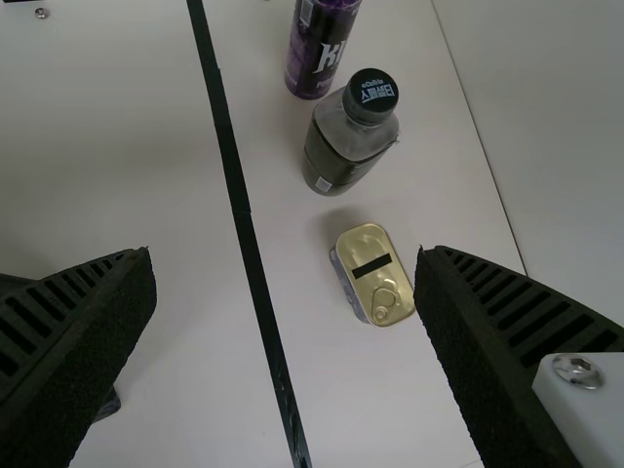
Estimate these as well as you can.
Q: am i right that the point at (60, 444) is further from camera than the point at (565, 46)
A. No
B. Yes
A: A.
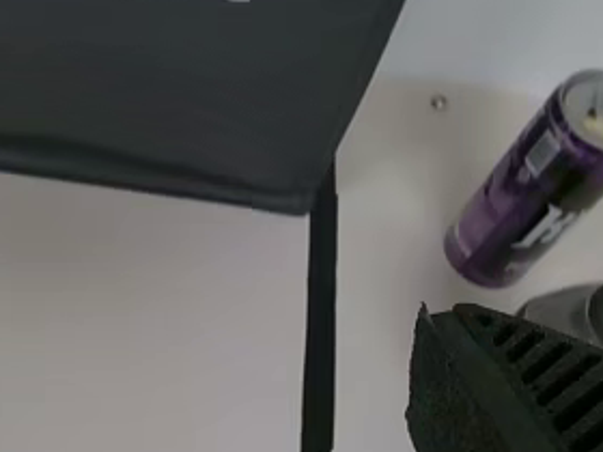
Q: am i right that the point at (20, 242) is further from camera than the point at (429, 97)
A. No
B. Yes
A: A.
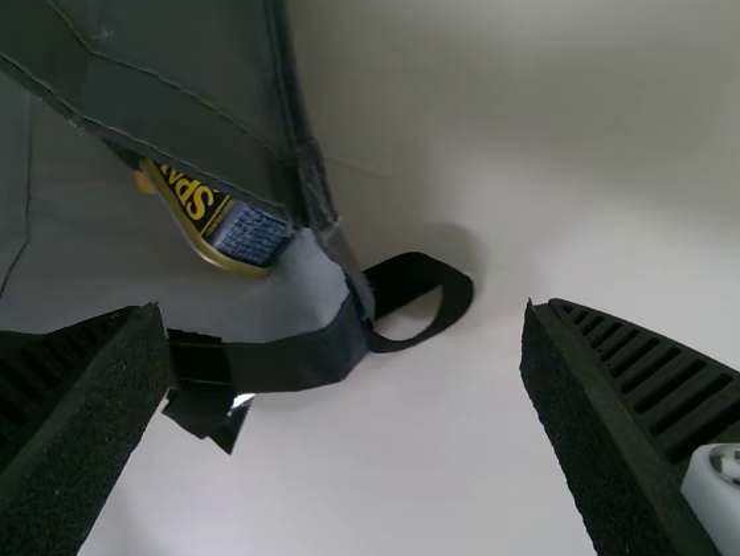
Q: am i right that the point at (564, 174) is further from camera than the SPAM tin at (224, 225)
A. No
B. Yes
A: A.
